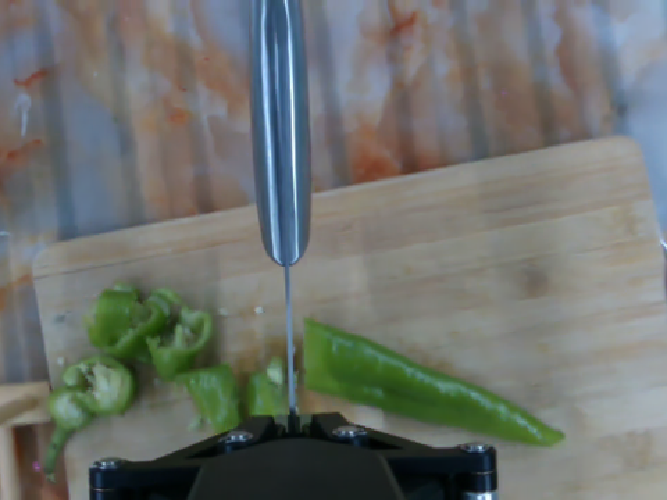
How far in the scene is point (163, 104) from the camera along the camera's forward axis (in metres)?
0.36

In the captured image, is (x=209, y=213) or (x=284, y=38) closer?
(x=284, y=38)

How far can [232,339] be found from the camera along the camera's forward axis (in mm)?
339

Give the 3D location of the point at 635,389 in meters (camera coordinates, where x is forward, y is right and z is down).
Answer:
(0.344, 0.161, 0.075)

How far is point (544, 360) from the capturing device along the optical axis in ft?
1.13

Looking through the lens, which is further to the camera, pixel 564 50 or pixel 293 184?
pixel 564 50

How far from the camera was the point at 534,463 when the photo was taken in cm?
34.0

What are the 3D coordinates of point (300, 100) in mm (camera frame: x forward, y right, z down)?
(160, -8, -38)

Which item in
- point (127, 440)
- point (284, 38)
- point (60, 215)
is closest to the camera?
point (284, 38)

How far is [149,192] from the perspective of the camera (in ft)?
1.18

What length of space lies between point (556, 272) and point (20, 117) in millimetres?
316

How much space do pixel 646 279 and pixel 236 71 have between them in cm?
25.5

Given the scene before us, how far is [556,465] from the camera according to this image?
1.117ft

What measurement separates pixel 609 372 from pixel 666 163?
124 millimetres

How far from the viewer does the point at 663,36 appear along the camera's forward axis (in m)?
0.37

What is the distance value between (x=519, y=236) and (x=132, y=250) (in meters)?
0.21

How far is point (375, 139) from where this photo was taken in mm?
365

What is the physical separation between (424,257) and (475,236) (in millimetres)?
30

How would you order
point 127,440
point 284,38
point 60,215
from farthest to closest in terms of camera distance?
point 60,215
point 127,440
point 284,38

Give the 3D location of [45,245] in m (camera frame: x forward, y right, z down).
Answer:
(0.356, -0.167, -0.003)

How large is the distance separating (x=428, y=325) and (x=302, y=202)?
0.20 metres

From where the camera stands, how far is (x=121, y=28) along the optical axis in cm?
36.5
